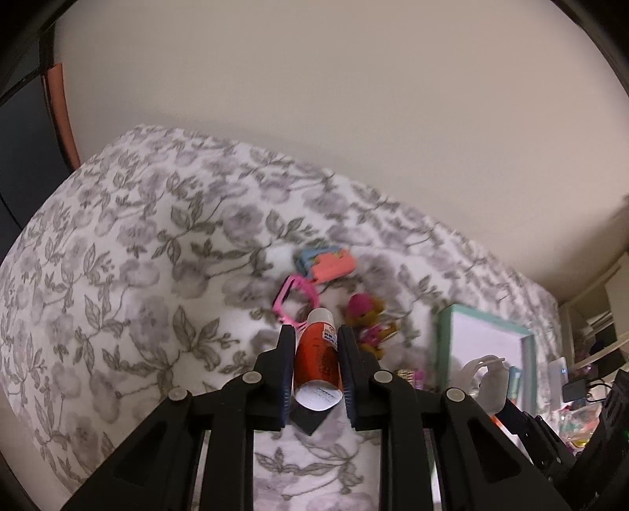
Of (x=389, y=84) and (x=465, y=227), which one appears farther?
(x=465, y=227)

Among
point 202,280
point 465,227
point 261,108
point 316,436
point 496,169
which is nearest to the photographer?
point 316,436

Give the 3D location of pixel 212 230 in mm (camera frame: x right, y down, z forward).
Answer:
(-143, -56, 318)

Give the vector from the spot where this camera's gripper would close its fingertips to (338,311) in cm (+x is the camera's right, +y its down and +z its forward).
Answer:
(3.0, 1.6, 16.1)

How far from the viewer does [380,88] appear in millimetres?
302

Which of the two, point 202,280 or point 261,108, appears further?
point 261,108

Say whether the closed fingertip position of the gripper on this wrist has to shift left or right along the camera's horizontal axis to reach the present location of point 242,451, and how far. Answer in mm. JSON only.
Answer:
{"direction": "left", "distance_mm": 18}

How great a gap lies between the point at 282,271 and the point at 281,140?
29.4cm

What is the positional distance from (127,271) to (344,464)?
35.8 centimetres

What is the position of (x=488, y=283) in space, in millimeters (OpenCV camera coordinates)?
(331, 26, 369)

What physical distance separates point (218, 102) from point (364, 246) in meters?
0.438

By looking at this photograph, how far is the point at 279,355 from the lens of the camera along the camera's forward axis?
97 mm

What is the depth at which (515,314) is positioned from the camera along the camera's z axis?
13.62 inches

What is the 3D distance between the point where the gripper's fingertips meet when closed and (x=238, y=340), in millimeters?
151

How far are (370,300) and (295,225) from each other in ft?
0.518

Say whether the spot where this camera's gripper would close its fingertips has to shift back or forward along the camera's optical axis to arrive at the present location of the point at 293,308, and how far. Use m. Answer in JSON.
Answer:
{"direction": "forward", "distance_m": 0.151}

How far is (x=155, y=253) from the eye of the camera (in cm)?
28.1

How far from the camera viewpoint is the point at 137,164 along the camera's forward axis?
1.209 ft

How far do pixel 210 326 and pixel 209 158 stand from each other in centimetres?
33.1

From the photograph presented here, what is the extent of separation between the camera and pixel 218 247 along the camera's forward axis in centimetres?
30.6

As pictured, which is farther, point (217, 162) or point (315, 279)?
point (217, 162)

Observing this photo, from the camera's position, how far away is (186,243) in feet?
0.980

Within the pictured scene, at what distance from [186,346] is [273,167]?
0.338 m

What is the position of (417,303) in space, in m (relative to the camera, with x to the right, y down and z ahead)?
(0.146, 0.047, 0.316)

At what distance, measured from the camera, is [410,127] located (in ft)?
1.102

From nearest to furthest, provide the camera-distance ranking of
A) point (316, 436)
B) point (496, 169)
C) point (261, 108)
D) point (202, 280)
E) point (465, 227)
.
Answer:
point (316, 436)
point (202, 280)
point (496, 169)
point (261, 108)
point (465, 227)

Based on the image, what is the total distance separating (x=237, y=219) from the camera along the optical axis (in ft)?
1.103
